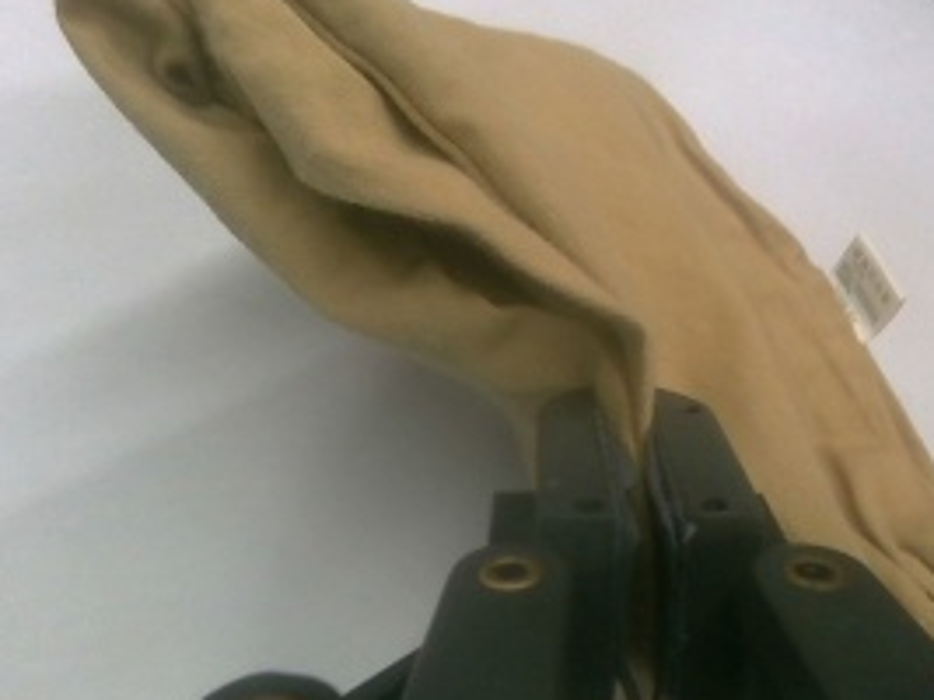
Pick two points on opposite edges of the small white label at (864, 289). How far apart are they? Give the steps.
True size ≈ 2.9 cm
Edges: (843, 253), (884, 322)
Size in pixels = √((884 - 843)² + (322 - 253)²) = 80 px
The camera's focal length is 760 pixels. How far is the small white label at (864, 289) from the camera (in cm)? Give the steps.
Depth = focal length × true size / size in pixels = 760 × 2.9 / 80 = 27.6 cm
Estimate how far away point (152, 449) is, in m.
0.148
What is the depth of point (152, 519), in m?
0.142
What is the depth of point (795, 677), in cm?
6.1
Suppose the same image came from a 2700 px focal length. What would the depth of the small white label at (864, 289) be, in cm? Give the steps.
Depth = focal length × true size / size in pixels = 2700 × 2.9 / 80 = 97.9 cm
